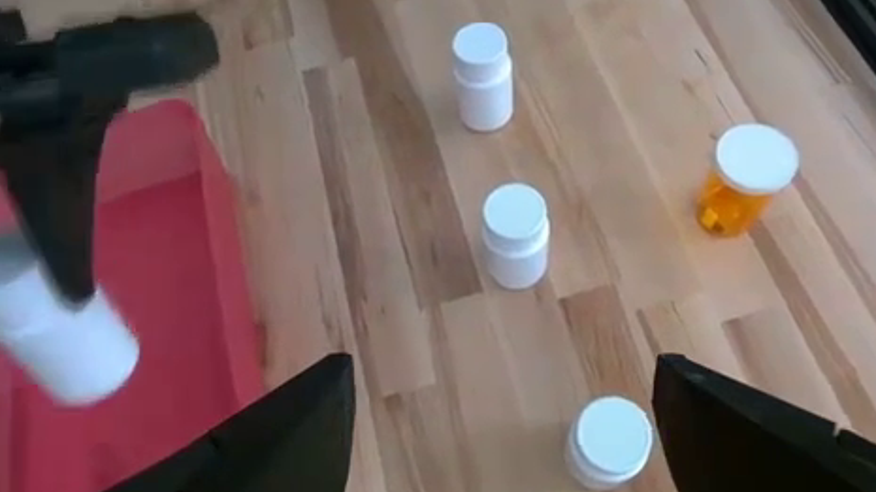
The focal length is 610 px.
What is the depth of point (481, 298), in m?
0.399
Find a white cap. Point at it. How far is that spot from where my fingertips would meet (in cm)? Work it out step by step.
Where the fingertips would meet: at (515, 376), depth ≈ 10.9 cm
White cap: at (756, 149), depth ≈ 34.9 cm
Forward = object depth − fingertip depth = 34.9 − 10.9 = 24.0 cm
Right of the fingertips ≈ 16.2 cm
Down from the fingertips ≈ -8.8 cm
Total distance = √(forward² + right² + down²) = √(24.0² + 16.2² + (-8.8)²) = 30.3 cm
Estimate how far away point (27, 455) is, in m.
0.384
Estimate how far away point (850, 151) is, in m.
0.415
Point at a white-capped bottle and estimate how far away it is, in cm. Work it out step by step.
Position in the image: (513, 208)
Opposite edges: (483, 236), (549, 236)
Span in pixels = 549 − 483 = 66 px
Real span ≈ 3.8 cm
Distance from the camera = focal length × real span ÷ span in pixels = 610 × 3.8 ÷ 66 = 35.1 cm
